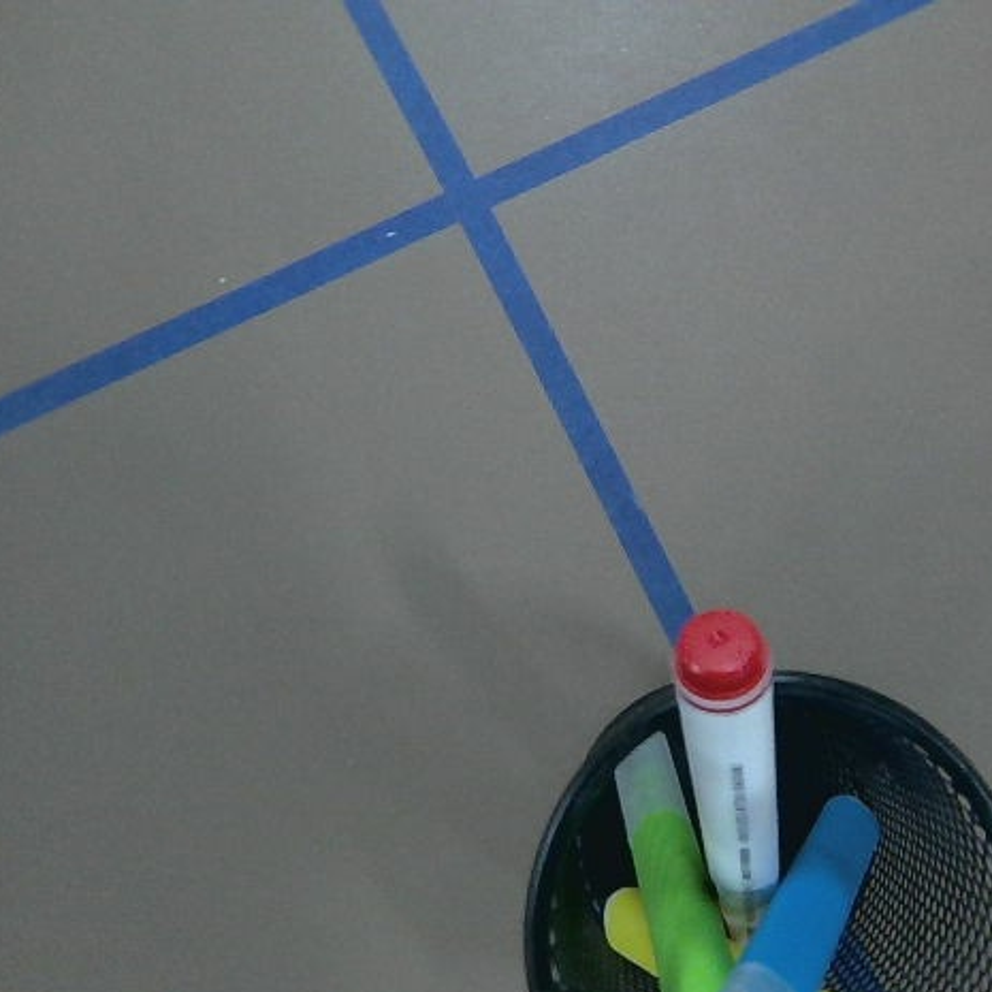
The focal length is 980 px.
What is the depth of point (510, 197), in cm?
29.1
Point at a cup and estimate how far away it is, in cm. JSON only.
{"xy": [976, 811], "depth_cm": 18.0}
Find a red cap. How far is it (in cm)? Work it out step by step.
Location: (722, 656)
Endpoints: (675, 657), (769, 657)
Apparent size = 769 − 675 = 94 px
True size ≈ 1.4 cm
Distance = focal length × true size / apparent size = 980 × 1.4 / 94 = 14.6 cm
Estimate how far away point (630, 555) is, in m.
0.278
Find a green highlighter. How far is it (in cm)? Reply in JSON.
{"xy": [677, 899], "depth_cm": 20.2}
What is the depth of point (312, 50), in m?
0.296
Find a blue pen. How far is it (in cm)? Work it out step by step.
Location: (794, 920)
Endpoints: (771, 905), (838, 942)
Apparent size = √((838 − 771)² + (942 − 905)²) = 77 px
True size ≈ 1.5 cm
Distance = focal length × true size / apparent size = 980 × 1.5 / 77 = 19.1 cm
